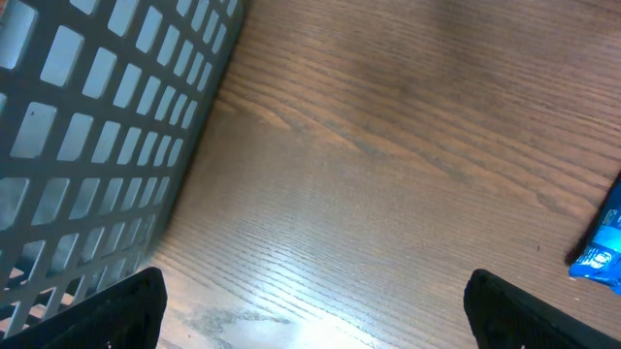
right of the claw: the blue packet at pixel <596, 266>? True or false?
True.
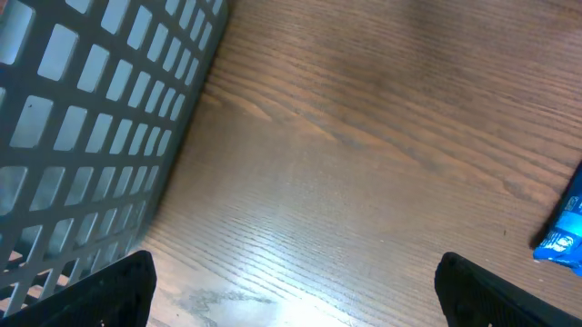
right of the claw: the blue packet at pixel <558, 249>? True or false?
True.
